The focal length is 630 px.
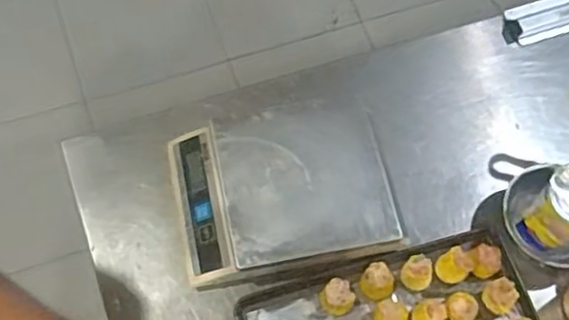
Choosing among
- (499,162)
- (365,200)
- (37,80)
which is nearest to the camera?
(365,200)

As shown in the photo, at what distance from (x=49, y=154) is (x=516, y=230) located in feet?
4.27

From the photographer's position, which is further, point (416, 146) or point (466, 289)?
point (416, 146)

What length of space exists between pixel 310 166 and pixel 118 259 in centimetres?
24.0

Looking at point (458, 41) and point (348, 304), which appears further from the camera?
point (458, 41)

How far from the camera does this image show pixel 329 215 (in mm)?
658

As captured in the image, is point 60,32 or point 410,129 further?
point 60,32

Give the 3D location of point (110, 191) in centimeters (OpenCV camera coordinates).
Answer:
(-20.3, 3.8, 73.1)

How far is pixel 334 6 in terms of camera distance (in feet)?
5.86

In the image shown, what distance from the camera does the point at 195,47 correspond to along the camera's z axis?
1.75 m

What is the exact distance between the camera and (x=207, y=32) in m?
1.77

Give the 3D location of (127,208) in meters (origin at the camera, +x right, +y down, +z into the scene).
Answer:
(-0.183, 0.056, 0.725)

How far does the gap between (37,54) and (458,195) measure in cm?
132.4

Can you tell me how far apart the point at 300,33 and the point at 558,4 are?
97.6 centimetres

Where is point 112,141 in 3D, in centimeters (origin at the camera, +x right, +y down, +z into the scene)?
(-21.1, -2.2, 76.8)

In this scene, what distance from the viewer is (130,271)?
0.69m

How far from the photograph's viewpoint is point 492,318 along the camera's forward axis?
2.249 feet

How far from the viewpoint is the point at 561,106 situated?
0.80m

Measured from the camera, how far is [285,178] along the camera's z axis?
2.216 feet

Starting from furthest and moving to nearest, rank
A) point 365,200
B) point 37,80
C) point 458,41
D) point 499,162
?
point 37,80, point 458,41, point 499,162, point 365,200

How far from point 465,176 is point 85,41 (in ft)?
4.19

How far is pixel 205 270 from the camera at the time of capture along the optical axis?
65.9cm

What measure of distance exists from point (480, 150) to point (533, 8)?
0.783ft
